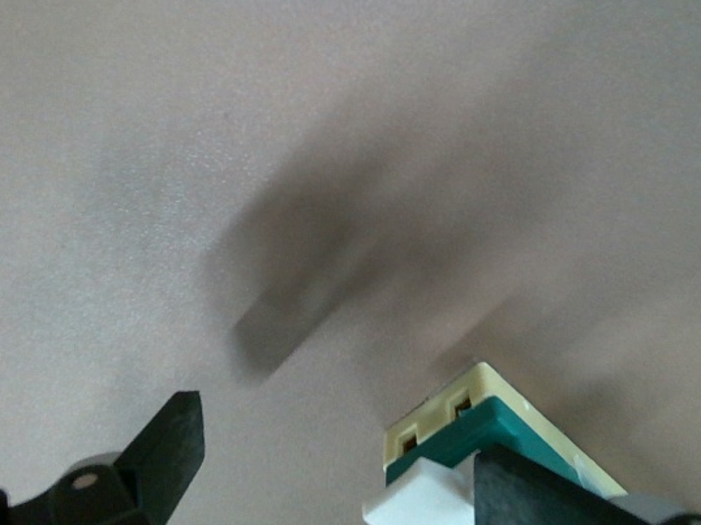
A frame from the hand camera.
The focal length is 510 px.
[INFO] the white handle located at (422, 498) offset left or right of the jaws: right 0.8 inches
[INFO] the switch located at (486, 434) lateral offset from jaws: right 1.5 inches
[INFO] Up or down in image to aim the gripper at the white handle located at (422, 498): down
